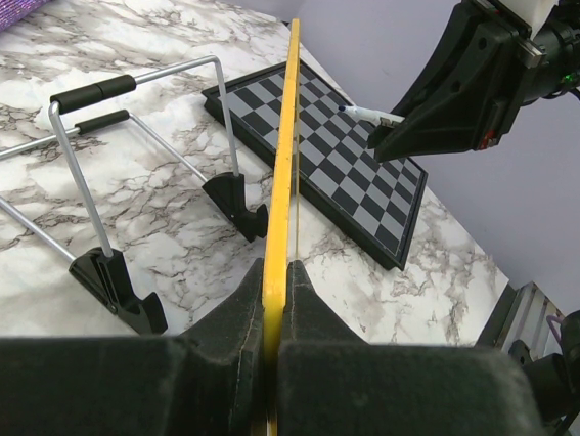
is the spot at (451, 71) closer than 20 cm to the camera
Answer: no
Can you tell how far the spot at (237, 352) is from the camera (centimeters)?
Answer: roughly 7.0 cm
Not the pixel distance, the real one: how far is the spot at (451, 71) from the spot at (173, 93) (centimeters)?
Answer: roughly 31.1 cm
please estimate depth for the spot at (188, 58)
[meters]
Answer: roughly 0.538 m
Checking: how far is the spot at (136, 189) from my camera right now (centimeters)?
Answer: roughly 34.7 cm
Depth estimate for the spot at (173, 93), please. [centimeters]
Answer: roughly 46.8 cm
